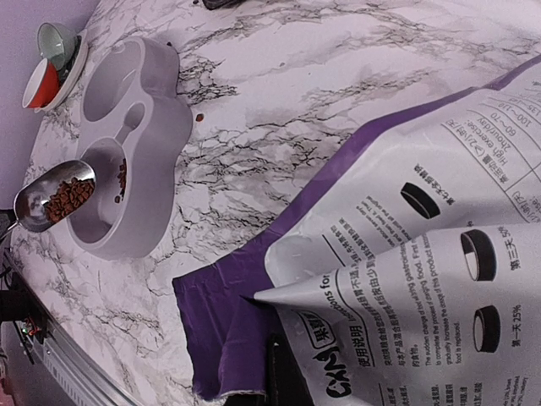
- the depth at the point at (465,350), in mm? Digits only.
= 67
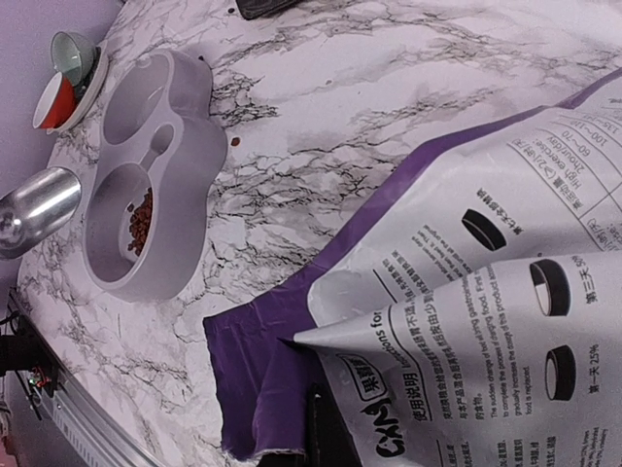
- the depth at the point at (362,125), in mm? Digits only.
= 264
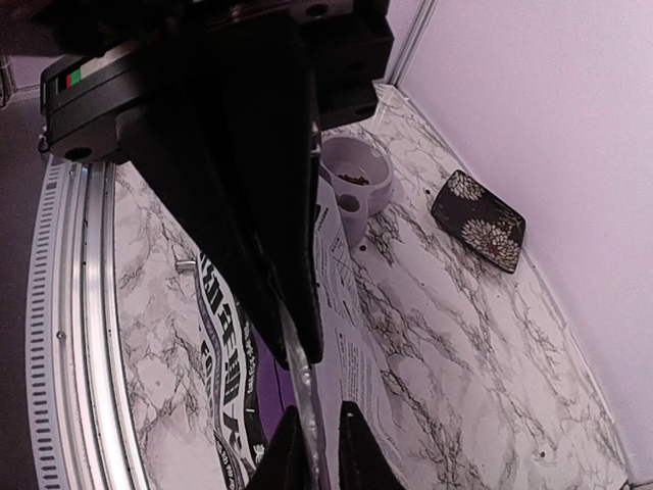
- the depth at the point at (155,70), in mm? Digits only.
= 67
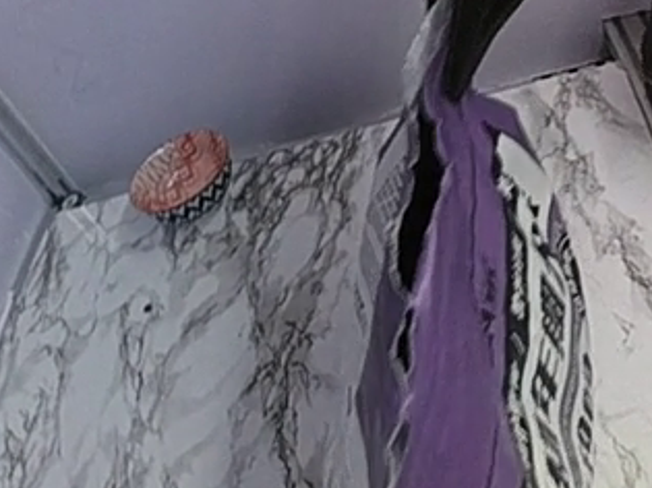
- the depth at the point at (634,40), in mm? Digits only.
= 648
